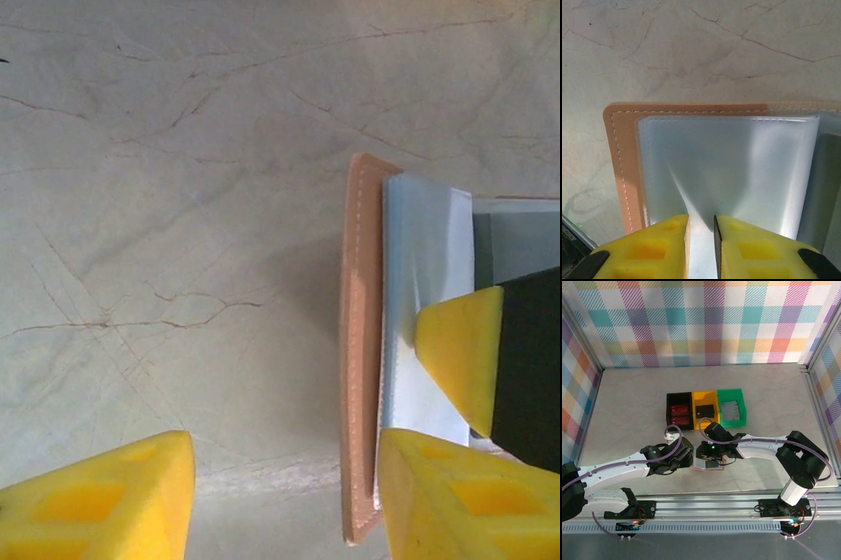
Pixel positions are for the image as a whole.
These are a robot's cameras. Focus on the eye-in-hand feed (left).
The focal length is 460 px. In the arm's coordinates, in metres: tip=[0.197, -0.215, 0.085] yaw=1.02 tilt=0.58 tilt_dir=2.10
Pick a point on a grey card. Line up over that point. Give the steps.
Grey card: pixel (540, 238)
Going straight down, the gripper lands at: (225, 393)
Gap right in the image ≈ 0.117 m
Gap up in the image ≈ 0.054 m
Image right, in the arm's axes = (cos(yaw), sin(yaw)) = (cos(1.02), sin(1.02)) = (0.523, 0.852)
Image up, in the arm's axes = (-sin(yaw), cos(yaw)) = (-0.852, 0.523)
Move = gap right * image right + gap up * image up = 0.117 * (0.523, 0.852) + 0.054 * (-0.852, 0.523) = (0.015, 0.128) m
New position = tip + move = (0.197, -0.215) + (0.015, 0.128) = (0.212, -0.087) m
Length of the move = sqrt(0.015^2 + 0.128^2) = 0.129 m
Lined up to begin with (within 0.02 m)? 0.129 >= 0.02, so no
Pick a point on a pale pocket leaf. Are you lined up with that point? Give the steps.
Pale pocket leaf: pixel (423, 267)
Going straight down, the gripper lands at: (225, 393)
Gap right in the image ≈ 0.053 m
Gap up in the image ≈ 0.041 m
Image right, in the arm's axes = (cos(yaw), sin(yaw)) = (cos(1.02), sin(1.02)) = (0.523, 0.852)
Image up, in the arm's axes = (-sin(yaw), cos(yaw)) = (-0.852, 0.523)
Move = gap right * image right + gap up * image up = 0.053 * (0.523, 0.852) + 0.041 * (-0.852, 0.523) = (-0.007, 0.067) m
New position = tip + move = (0.197, -0.215) + (-0.007, 0.067) = (0.190, -0.148) m
Length of the move = sqrt((-0.007)^2 + 0.067^2) = 0.067 m
Lined up (within 0.02 m)? 0.067 >= 0.02, so no
